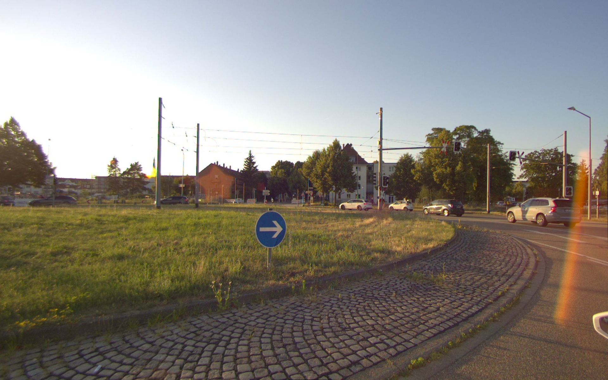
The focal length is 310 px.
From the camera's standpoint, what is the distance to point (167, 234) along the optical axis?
8.08 m

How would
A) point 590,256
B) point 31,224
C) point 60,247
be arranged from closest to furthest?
point 60,247 < point 590,256 < point 31,224

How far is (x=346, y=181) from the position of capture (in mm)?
56476

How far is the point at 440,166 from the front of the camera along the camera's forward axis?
1762 inches

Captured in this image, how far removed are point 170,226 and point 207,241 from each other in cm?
319

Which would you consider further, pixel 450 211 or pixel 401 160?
pixel 401 160

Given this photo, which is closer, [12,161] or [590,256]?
[590,256]

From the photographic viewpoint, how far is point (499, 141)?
193 ft

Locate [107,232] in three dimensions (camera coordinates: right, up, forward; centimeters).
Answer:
(-525, -103, 825)

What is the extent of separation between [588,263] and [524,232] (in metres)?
7.13

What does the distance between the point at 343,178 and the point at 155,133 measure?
37.1m

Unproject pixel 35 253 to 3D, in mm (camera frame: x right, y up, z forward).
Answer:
(-4980, -1082, 5736)

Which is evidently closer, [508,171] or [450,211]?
[450,211]

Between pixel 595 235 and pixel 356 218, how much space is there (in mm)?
10114

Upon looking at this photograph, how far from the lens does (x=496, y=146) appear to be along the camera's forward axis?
60.2m

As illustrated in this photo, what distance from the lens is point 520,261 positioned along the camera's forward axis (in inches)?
275

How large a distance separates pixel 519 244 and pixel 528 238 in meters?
2.47

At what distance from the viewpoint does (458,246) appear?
27.7 ft

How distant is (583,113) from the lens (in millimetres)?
30169

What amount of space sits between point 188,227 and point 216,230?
3.40 feet

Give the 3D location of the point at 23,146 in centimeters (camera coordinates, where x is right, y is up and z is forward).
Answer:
(-5054, 785, 5568)

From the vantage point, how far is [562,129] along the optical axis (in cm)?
3211

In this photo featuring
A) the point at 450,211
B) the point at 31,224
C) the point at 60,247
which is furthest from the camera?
the point at 450,211
